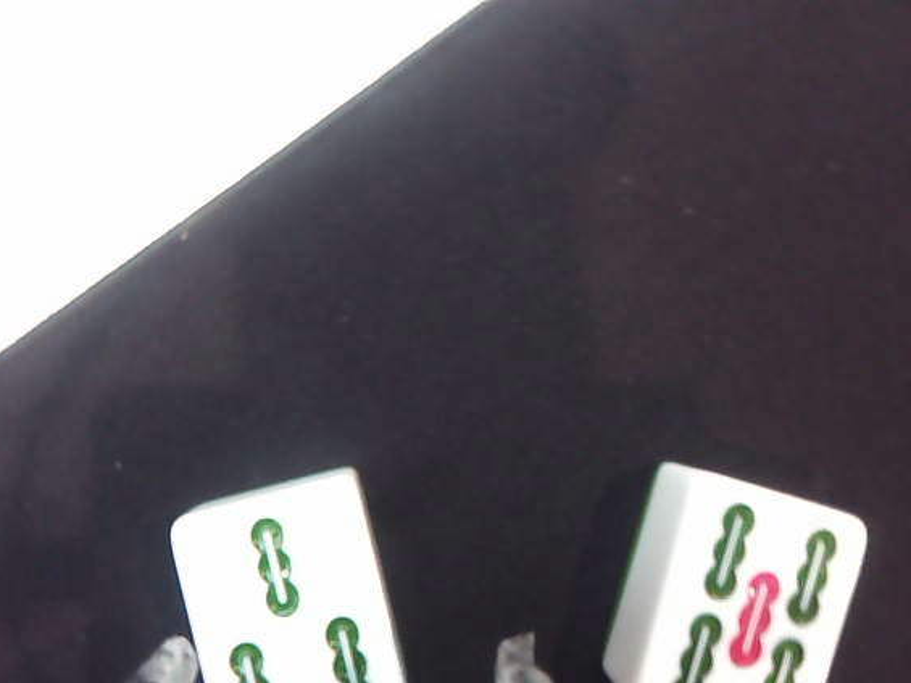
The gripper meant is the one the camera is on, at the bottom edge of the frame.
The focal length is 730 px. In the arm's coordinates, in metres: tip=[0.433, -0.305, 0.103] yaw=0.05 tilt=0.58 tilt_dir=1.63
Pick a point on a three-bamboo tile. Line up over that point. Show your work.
Three-bamboo tile: pixel (289, 611)
Going straight down, the gripper lands at: (354, 623)
Gap right in the picture ~ -0.011 m
Gap up in the picture ~ 0.002 m
Picture right, in the arm's axes = (cos(yaw), sin(yaw)) = (cos(0.05), sin(0.05)) = (0.999, 0.050)
Picture up, in the arm's axes = (-sin(yaw), cos(yaw)) = (-0.050, 0.999)
Move = gap right * picture right + gap up * picture up = -0.011 * (0.999, 0.050) + 0.002 * (-0.050, 0.999) = (-0.011, 0.001) m
Goal = tip + move = (0.433, -0.305) + (-0.011, 0.001) = (0.422, -0.304) m
Distance to move = sqrt((-0.011)**2 + 0.001**2) = 0.011 m
Lined up before moving (within 0.02 m)? 0.011 < 0.02, so yes
